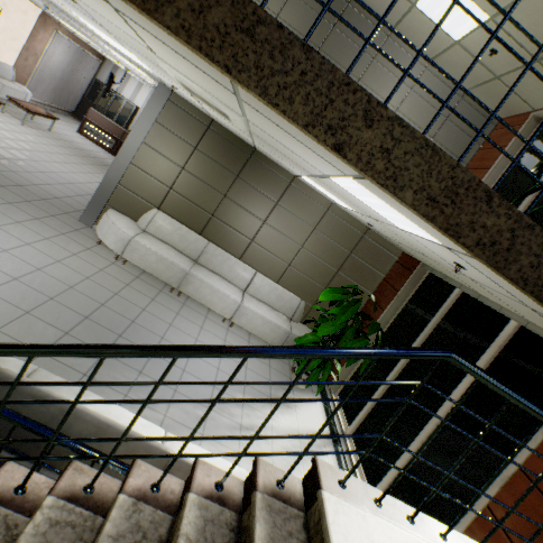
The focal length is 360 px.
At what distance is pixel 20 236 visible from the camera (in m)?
5.91

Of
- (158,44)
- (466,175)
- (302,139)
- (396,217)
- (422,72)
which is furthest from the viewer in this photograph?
(422,72)

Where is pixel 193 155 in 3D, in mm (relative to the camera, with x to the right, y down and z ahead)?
(-1578, -2420, 7400)

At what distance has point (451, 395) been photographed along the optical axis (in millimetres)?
4780

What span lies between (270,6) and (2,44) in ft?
34.9

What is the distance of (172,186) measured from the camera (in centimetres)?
756

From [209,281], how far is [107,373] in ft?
10.2

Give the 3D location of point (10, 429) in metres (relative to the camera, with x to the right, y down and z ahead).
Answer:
(-1.59, 0.96, 2.38)

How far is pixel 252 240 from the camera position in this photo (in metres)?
7.89

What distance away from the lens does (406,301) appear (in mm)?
7094

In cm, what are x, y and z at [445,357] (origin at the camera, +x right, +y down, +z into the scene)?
(92, 44, 184)

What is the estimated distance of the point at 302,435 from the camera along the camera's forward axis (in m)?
1.98

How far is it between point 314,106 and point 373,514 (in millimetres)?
2144

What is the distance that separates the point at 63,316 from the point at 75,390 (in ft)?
6.75

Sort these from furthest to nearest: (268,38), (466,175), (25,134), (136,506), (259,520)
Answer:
1. (25,134)
2. (136,506)
3. (259,520)
4. (466,175)
5. (268,38)

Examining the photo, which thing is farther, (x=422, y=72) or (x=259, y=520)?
(x=422, y=72)

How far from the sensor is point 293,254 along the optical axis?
797cm

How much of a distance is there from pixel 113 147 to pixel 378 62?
1229 centimetres

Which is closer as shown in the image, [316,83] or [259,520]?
[316,83]

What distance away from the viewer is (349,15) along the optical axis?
22.1 feet

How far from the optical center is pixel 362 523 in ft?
6.22

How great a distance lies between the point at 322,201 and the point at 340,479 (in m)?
6.27

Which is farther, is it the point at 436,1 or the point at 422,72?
the point at 422,72
